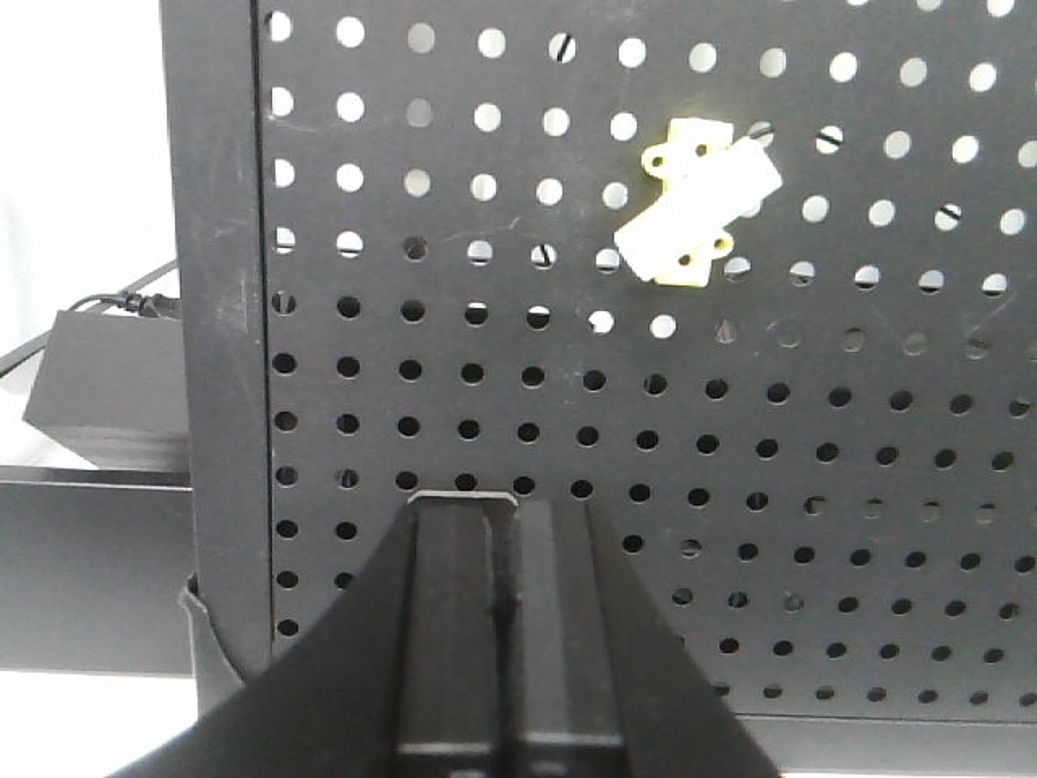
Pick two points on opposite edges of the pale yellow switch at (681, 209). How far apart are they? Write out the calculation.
Real size ≈ 3.7 cm
Endpoints: (634, 273), (733, 140)
Apparent size = √((733 − 634)² + (273 − 140)²) = 166 px
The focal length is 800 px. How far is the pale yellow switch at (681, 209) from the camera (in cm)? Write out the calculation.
Distance from the camera = focal length × real size ÷ apparent size = 800 × 3.7 ÷ 166 = 17.8 cm
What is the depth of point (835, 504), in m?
0.21
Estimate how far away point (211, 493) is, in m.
0.21
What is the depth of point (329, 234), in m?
0.19
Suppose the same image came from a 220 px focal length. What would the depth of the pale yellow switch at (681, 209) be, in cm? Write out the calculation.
Distance from the camera = focal length × real size ÷ apparent size = 220 × 3.7 ÷ 166 = 4.9 cm
